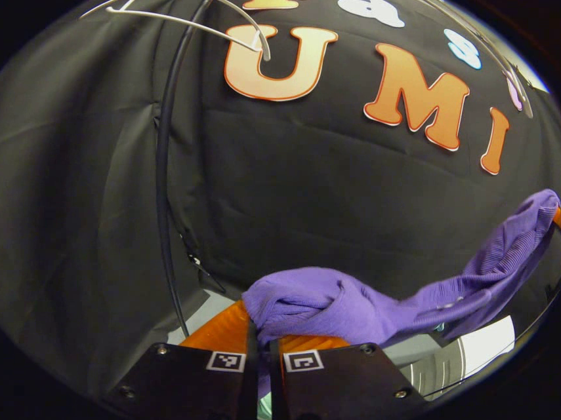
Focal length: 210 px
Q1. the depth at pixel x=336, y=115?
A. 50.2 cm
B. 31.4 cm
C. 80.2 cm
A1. A

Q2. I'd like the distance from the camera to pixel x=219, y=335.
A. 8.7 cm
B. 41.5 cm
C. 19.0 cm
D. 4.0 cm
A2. A

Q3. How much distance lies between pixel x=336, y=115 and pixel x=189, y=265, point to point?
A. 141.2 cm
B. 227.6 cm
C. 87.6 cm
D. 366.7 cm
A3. C

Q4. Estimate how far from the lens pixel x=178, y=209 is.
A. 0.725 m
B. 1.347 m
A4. A

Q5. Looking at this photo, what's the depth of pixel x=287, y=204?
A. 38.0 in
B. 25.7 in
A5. B

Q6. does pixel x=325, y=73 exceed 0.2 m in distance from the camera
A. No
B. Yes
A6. B

